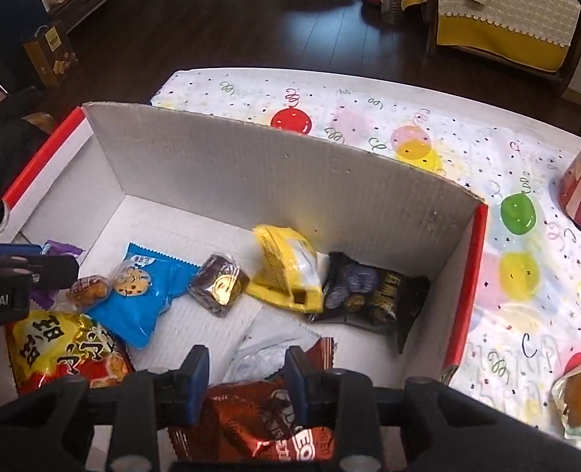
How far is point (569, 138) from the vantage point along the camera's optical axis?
38.1 cm

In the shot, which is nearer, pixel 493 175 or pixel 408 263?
pixel 408 263

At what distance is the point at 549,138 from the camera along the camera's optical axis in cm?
37.8

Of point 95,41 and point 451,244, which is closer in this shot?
point 451,244

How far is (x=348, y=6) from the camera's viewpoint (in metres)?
2.074

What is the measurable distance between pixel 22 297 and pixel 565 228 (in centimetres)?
41.6

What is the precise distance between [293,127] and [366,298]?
0.659 feet

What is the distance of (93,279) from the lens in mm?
219

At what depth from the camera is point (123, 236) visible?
12.22 inches

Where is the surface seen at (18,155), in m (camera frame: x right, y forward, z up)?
(-0.332, 0.388, 0.108)

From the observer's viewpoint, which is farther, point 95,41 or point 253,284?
point 95,41

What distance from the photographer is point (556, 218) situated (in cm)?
31.7

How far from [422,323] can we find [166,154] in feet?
0.705

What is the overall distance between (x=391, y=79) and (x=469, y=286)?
1.682 metres

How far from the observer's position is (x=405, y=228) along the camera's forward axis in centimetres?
23.8

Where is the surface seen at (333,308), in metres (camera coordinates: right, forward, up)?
(0.029, 0.252, -0.047)

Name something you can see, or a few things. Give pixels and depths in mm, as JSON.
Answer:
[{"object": "white packet", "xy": [271, 347], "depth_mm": 224}, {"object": "blue cookie packet", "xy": [141, 295], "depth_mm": 233}, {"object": "box", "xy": [255, 170], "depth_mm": 251}, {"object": "balloon-print tablecloth", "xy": [360, 118], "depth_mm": 382}, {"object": "yellow packet", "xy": [286, 269], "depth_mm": 248}, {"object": "black packet", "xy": [369, 295], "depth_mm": 248}]

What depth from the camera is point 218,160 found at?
0.255 metres
